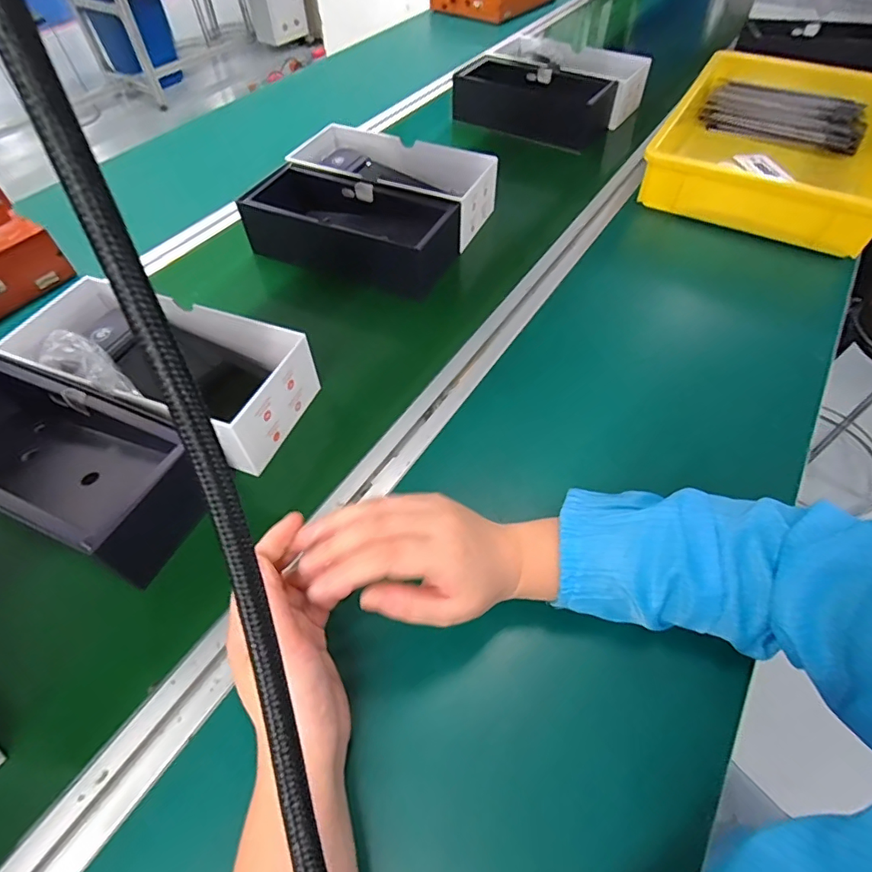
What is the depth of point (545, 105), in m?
0.822
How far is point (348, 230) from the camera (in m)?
0.594
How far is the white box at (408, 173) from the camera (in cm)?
68.6
